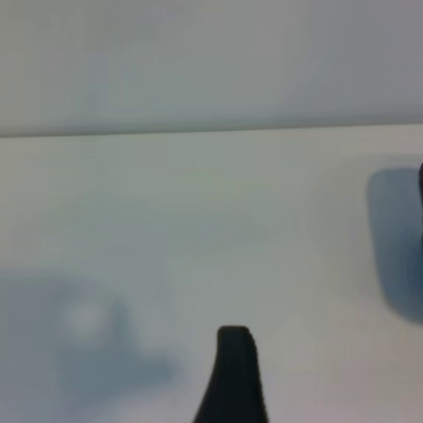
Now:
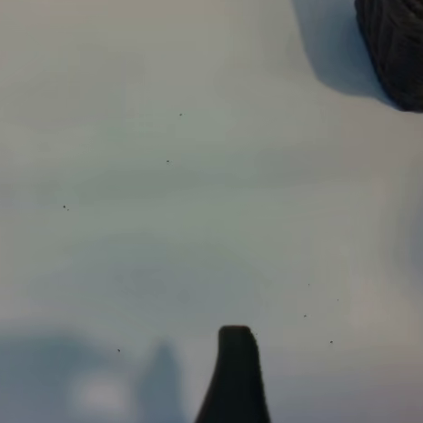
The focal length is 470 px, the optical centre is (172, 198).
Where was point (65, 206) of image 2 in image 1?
[147, 386]
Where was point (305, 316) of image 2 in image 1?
out of view
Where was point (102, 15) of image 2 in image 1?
[187, 203]
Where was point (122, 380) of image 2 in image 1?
out of view
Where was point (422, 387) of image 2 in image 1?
out of view
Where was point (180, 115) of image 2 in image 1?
[241, 310]
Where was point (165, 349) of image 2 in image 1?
out of view
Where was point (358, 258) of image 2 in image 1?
out of view
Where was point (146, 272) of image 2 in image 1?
out of view
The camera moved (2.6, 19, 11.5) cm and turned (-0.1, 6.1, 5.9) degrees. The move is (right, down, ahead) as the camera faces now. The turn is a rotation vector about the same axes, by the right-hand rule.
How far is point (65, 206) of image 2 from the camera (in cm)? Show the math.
In image 1: (147, 386)
Lens distortion: small
Corrected for the turn = (147, 386) rotated by (0.1, -6.1, -5.9) degrees = (116, 391)
Parallax in y = 391 - 206 = 185 px
Pixels from centre = 391 - 198 = 193 px
Depth = (focal length * move down - pixels from centre * move ahead) / parallax = (470 * 19 - 193 * 11.5) / 185 = (8930 - 2219.5) / 185 = 6710.5 / 185 = 36.3 cm
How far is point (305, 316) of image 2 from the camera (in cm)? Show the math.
In image 1: out of view, so can't triangulate
Estimated depth: about 32.8 cm
